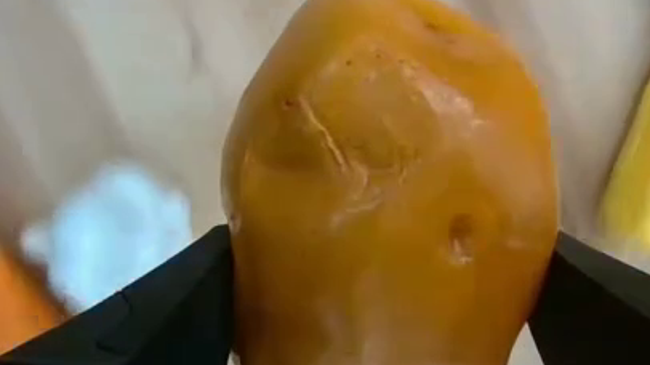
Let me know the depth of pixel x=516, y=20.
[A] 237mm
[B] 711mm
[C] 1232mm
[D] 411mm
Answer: A
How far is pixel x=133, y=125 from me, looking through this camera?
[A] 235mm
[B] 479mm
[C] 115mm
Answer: A
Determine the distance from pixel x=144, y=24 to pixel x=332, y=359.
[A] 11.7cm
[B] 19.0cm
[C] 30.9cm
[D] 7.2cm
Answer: B
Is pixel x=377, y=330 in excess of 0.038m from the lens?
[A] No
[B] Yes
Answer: B
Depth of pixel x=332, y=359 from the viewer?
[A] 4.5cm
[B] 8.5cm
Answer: B
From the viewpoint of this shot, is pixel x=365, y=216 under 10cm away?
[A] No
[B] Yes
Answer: B
